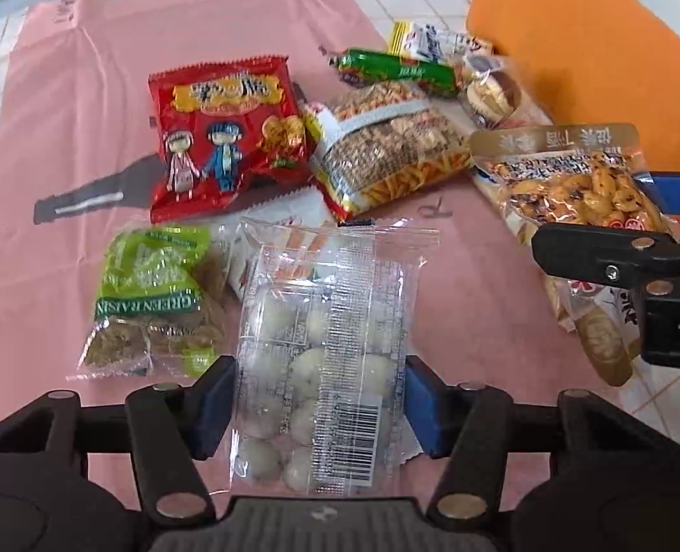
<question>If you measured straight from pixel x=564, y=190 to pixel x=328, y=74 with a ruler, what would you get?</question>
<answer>19cm</answer>
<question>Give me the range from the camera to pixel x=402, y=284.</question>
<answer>Around 15cm.</answer>
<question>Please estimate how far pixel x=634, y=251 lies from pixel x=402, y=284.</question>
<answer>Around 7cm, point to point.</answer>
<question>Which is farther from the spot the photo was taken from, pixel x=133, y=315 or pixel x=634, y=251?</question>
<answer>Looks like pixel x=133, y=315.</answer>
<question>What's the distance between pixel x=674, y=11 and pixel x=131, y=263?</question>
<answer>It's about 51cm.</answer>
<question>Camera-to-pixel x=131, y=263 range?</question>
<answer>Looks like 19cm.</answer>
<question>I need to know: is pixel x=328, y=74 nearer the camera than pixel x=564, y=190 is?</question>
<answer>Nope.</answer>
